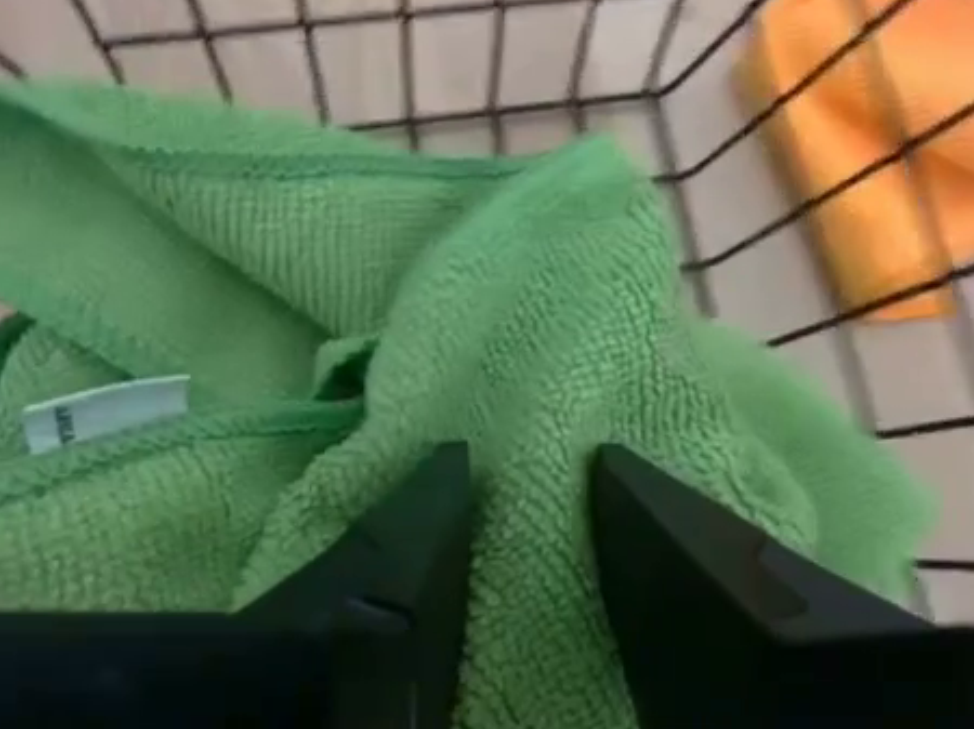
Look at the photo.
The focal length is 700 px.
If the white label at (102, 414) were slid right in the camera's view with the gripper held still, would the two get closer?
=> yes
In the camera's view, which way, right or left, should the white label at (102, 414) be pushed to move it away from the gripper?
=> left
